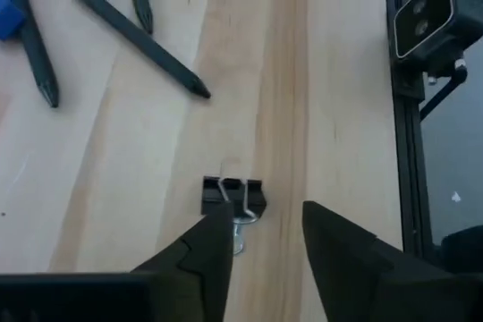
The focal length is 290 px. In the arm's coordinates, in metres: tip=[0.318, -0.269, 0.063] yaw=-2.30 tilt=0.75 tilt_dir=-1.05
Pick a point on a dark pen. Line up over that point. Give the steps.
Dark pen: pixel (30, 37)
Where the gripper would land: (230, 233)
Gap right in the picture ≈ -0.122 m
Gap up in the picture ≈ 0.106 m
Picture right, in the arm's axes = (cos(yaw), sin(yaw)) = (cos(-2.30), sin(-2.30)) = (-0.666, -0.746)
Picture up, in the arm's axes = (-sin(yaw), cos(yaw)) = (0.746, -0.666)
Move = gap right * picture right + gap up * picture up = -0.122 * (-0.666, -0.746) + 0.106 * (0.746, -0.666) = (0.160, 0.020) m
Goal = tip + move = (0.318, -0.269) + (0.160, 0.020) = (0.478, -0.249) m
Length of the move = sqrt(0.160^2 + 0.020^2) = 0.161 m
Already lined up (within 0.02 m)? 0.161 >= 0.02, so no
